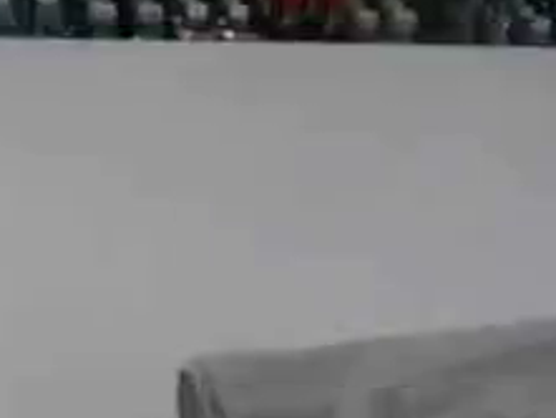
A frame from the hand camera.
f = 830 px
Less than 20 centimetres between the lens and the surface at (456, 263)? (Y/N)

N

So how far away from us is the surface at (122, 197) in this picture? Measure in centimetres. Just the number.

42

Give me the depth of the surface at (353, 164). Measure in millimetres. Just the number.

468

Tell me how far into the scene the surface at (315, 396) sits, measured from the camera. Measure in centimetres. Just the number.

28

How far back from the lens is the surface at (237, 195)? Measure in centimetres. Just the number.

43

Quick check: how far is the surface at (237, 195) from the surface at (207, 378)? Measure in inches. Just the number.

7

